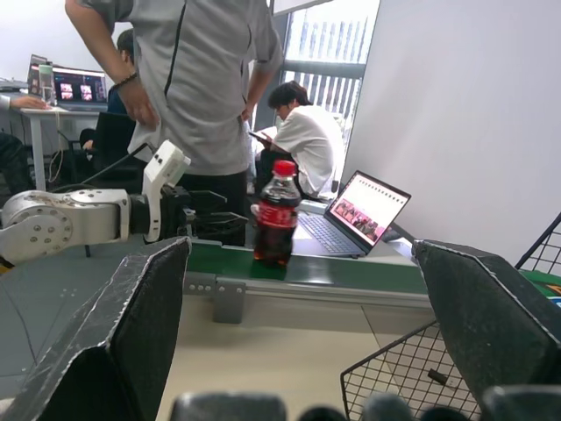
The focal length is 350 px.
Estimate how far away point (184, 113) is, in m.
0.967
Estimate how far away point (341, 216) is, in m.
1.318
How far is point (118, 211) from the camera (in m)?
0.385
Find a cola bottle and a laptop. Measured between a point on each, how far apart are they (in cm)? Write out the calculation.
Cola bottle: at (277, 218), depth: about 50.6 cm
Laptop: at (353, 224), depth: about 125.2 cm
Difference across the image: about 28.2 cm
Depth difference = 125.2 - 50.6 = 74.6 cm
Total distance = sqrt(difference across the image^2 + depth difference^2) = sqrt(28.2^2 + 74.6^2) = 79.8 cm
